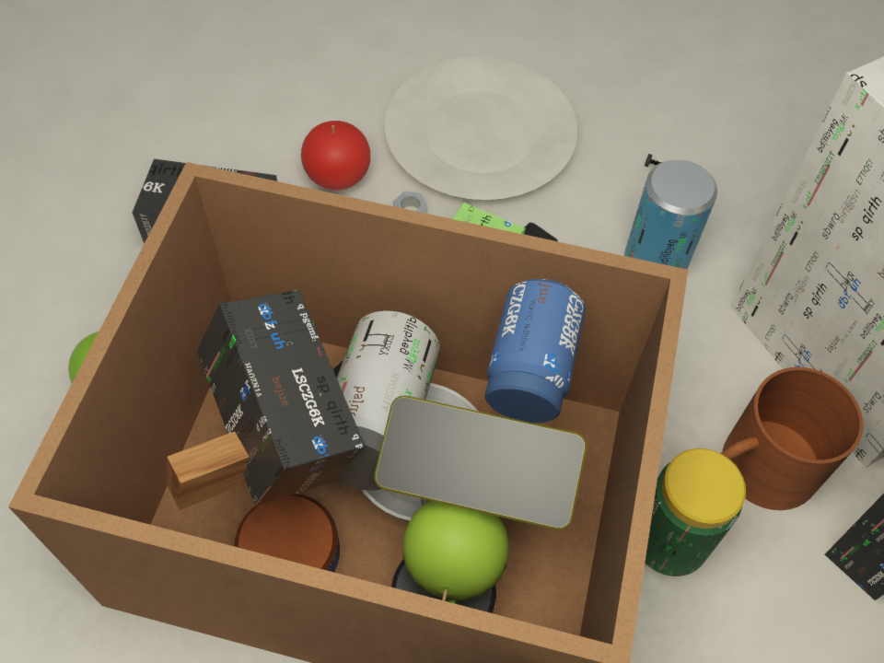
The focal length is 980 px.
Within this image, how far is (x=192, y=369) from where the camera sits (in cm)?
86.6

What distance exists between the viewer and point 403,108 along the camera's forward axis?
1.101 m

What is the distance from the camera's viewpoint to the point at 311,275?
33.60 inches

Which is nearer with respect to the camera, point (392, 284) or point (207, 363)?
point (207, 363)

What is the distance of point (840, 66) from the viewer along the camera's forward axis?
1169mm

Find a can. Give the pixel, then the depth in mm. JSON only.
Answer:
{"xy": [671, 214], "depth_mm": 898}

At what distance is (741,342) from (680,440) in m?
0.130

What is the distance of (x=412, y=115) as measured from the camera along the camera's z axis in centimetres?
109.8

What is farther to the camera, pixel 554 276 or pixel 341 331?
pixel 341 331

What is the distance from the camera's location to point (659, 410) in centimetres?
67.4

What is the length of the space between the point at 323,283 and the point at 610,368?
262mm

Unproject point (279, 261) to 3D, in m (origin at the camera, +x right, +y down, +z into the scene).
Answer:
(-0.140, -0.060, 0.848)

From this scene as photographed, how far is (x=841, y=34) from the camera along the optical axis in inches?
47.16

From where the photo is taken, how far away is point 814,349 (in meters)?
0.890

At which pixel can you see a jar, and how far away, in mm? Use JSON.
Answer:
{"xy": [692, 510], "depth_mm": 736}

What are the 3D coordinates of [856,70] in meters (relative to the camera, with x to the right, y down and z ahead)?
(0.303, -0.191, 0.719)

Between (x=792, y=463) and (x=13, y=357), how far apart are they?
710 millimetres

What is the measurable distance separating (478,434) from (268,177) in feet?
1.250

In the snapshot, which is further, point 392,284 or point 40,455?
point 392,284
